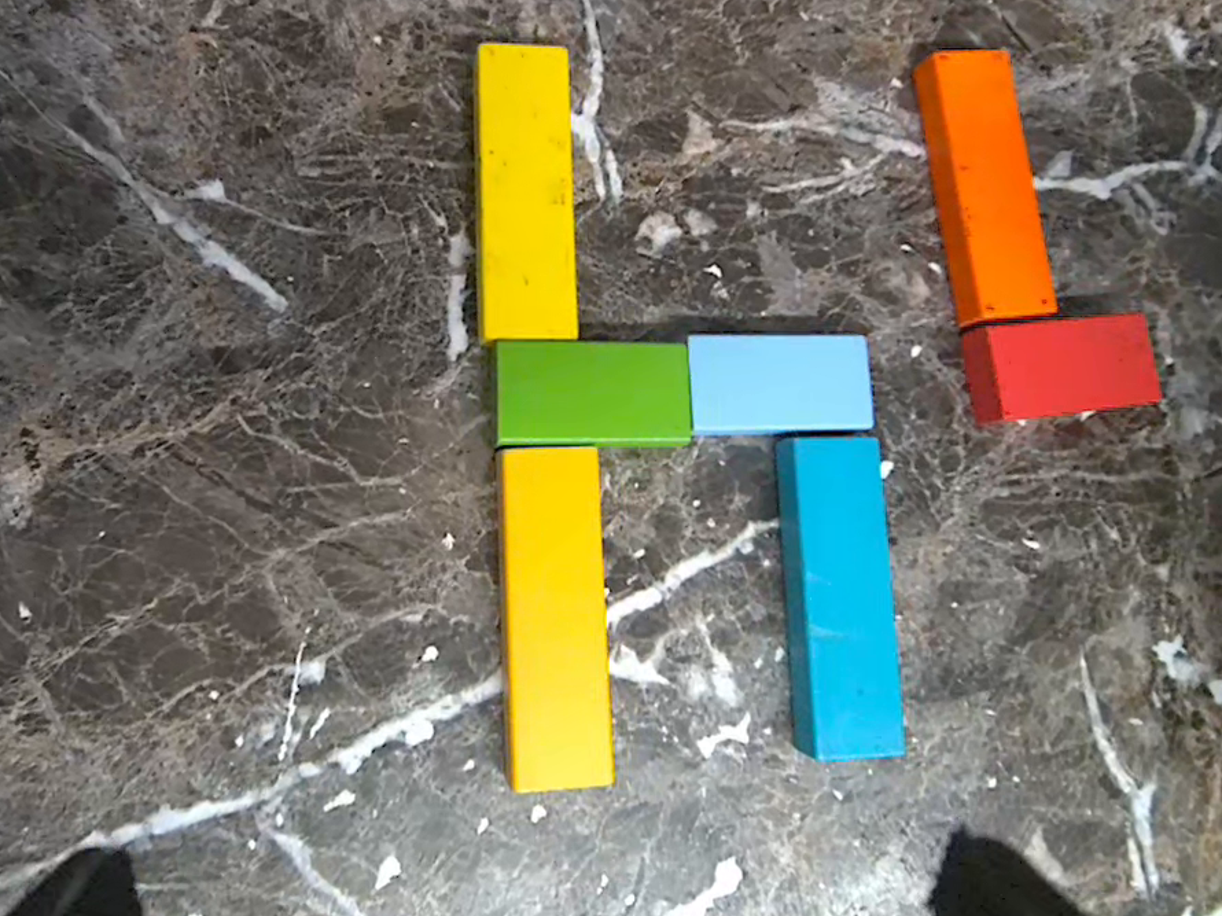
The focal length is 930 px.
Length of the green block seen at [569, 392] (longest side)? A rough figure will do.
Roughly 2 inches at its longest.
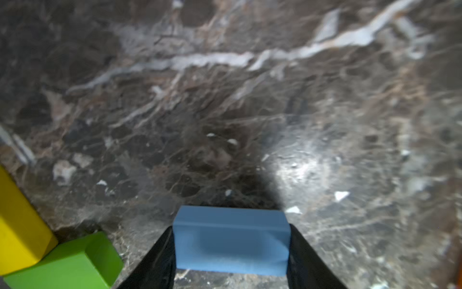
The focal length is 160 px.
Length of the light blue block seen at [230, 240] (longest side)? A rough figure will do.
Roughly 2 inches at its longest.
